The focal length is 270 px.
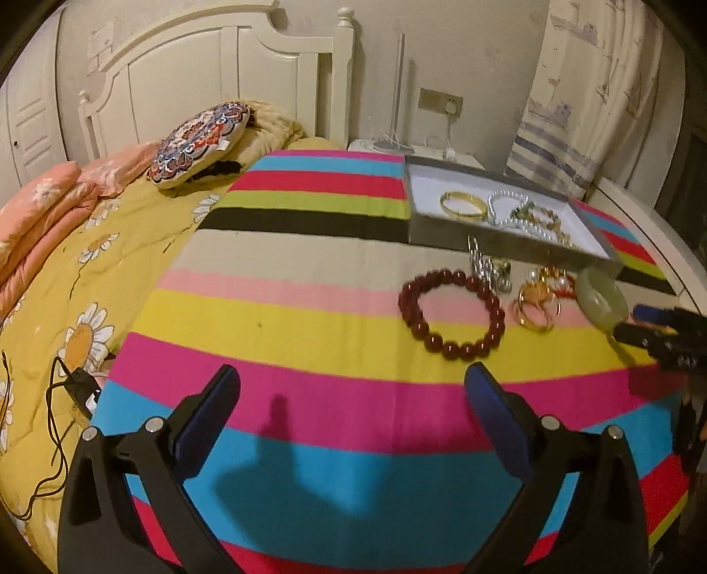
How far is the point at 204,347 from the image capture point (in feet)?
0.513

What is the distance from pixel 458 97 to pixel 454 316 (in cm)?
104.8

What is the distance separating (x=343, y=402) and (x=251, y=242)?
16.4 centimetres

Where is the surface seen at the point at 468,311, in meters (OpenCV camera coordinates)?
(0.085, 0.015, 0.188)

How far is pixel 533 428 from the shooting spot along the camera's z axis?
0.061 m

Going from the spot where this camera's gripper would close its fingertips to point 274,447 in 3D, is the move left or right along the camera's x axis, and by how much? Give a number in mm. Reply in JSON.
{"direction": "left", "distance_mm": 40}

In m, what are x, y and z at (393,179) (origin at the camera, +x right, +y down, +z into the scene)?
(0.055, -0.149, 0.342)

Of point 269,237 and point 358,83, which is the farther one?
point 358,83

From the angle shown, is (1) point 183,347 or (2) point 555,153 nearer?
(1) point 183,347

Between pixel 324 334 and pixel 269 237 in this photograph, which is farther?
pixel 269 237

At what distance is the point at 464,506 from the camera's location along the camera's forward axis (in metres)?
0.097

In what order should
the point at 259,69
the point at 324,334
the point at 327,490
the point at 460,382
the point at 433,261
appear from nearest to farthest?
the point at 327,490 → the point at 460,382 → the point at 324,334 → the point at 433,261 → the point at 259,69

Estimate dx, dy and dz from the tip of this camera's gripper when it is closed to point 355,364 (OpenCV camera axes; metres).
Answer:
(0.002, 0.009, 0.026)

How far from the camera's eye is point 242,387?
141 millimetres

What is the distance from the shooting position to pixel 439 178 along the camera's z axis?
345 millimetres

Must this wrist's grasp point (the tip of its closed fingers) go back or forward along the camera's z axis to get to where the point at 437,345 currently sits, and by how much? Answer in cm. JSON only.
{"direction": "forward", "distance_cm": 3.1}

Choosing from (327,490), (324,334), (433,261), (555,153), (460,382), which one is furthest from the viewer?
(555,153)

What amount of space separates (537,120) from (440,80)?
1.334ft

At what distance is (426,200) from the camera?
0.980ft

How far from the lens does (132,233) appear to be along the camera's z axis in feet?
1.680

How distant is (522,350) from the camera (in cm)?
16.4

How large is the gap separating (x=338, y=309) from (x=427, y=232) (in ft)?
0.350

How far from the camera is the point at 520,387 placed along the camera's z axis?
0.476ft

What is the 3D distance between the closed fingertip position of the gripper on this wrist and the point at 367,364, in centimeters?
2.9

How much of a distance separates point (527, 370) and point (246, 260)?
9.14 inches

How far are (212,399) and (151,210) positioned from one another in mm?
781

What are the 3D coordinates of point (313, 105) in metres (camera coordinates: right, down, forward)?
(-0.148, -0.699, 0.852)
